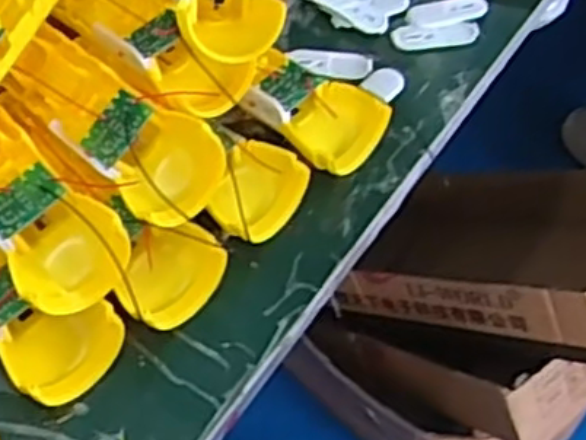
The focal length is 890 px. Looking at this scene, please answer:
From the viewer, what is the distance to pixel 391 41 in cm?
53.3

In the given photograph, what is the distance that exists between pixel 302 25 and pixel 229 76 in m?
0.11

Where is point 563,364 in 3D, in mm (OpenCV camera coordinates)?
(262, 141, 901)

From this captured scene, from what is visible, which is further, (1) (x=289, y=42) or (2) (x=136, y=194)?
(1) (x=289, y=42)

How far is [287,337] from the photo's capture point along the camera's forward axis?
0.42 metres

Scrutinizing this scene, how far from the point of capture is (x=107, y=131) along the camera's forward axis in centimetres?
41.7

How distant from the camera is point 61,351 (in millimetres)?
392

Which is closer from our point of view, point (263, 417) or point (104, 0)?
point (104, 0)

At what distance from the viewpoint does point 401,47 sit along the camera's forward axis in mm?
530

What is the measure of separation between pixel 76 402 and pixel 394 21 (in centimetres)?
29.5

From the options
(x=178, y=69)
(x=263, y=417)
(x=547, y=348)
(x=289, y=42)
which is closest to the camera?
(x=178, y=69)

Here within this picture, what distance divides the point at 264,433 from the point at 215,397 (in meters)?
0.76

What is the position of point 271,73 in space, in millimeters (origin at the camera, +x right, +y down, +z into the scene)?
(-12, -79, 477)

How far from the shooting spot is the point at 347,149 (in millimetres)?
474

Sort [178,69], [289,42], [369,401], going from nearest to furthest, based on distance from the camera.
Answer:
[178,69]
[289,42]
[369,401]

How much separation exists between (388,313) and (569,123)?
0.69 meters

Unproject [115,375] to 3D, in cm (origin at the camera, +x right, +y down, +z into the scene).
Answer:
(-8.1, 7.1, 39.9)

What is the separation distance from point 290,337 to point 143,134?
0.12 meters

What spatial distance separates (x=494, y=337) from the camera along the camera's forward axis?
2.923 ft

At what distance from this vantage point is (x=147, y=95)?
0.43 metres

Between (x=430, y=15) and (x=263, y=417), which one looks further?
(x=263, y=417)

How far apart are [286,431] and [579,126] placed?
0.72 m

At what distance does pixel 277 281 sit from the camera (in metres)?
0.43
